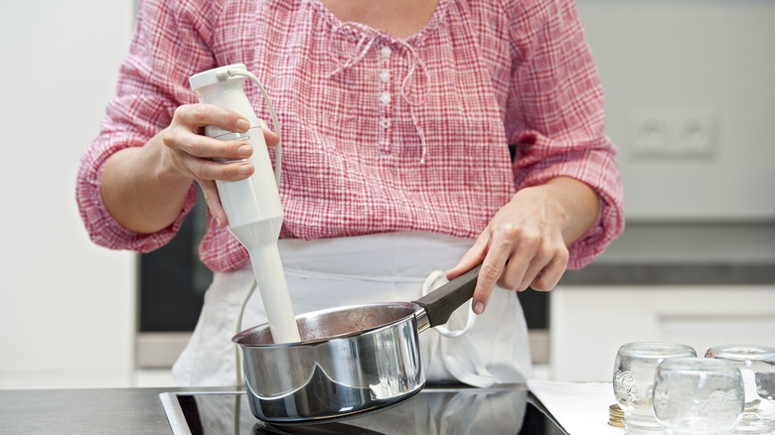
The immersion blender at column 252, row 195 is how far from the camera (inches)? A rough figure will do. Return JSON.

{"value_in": 45}

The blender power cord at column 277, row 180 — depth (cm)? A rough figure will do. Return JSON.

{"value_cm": 120}

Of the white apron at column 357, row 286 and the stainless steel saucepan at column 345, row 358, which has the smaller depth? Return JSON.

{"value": "stainless steel saucepan"}

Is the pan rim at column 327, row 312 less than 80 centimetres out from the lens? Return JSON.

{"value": false}

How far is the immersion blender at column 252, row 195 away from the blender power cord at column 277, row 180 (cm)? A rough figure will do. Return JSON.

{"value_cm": 7}

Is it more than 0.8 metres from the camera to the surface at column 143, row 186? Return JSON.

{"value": true}

